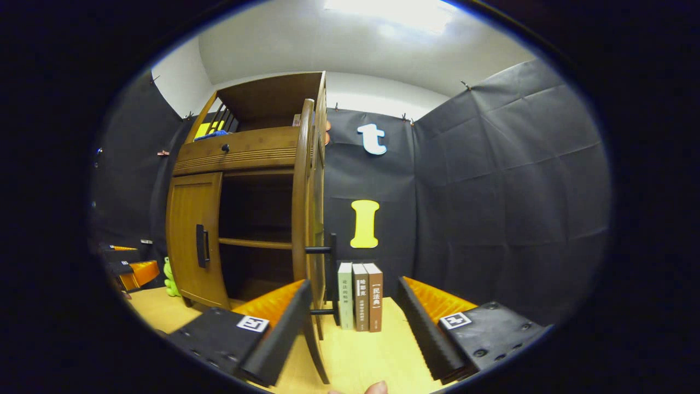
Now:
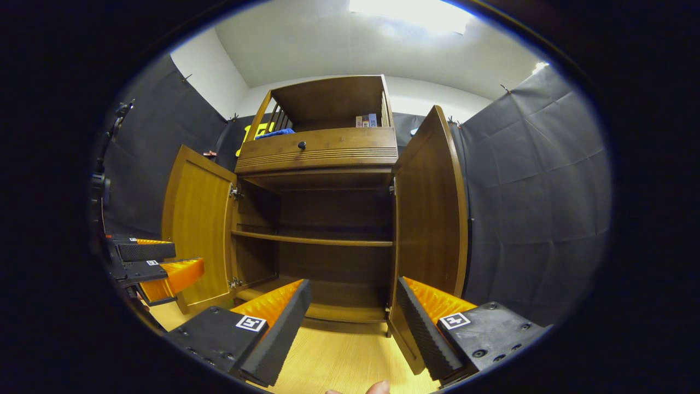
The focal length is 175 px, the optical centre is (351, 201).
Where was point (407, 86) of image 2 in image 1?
[368, 83]
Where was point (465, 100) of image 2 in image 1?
[424, 97]
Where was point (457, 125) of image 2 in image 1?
[410, 122]
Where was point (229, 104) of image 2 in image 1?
[187, 103]
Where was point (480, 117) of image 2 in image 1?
[435, 114]
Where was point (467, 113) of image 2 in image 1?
[423, 110]
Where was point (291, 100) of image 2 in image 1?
[235, 100]
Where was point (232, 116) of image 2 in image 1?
[187, 115]
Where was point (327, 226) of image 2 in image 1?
[261, 227]
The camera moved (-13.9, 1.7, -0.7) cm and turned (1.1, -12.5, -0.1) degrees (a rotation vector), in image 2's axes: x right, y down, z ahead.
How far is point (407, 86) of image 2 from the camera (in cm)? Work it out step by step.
Same point in image 1: (368, 83)
Lens distortion: too large to triangulate
Estimated depth ≈ 155.9 cm
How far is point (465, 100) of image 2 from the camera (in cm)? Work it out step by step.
Same point in image 1: (424, 97)
Lens distortion: too large to triangulate
Estimated depth ≈ 148.0 cm
